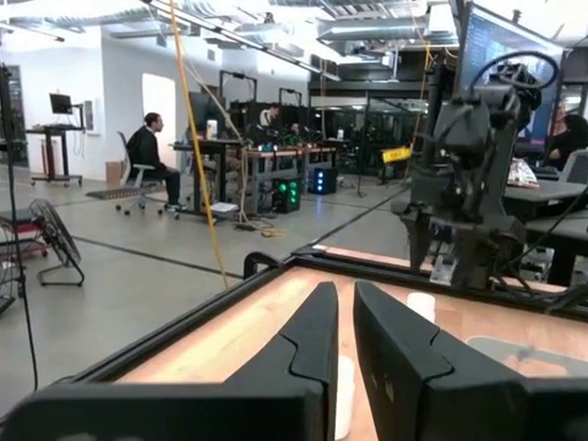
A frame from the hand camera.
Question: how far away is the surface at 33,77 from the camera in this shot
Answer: About 5.512 m.

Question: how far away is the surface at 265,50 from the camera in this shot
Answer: About 5.445 m.

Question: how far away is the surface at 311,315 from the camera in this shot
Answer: About 0.083 m.

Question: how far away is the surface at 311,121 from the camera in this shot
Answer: About 5.496 m.

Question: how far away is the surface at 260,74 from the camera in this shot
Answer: About 5.624 m.

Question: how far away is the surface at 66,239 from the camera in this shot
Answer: About 2.801 m.

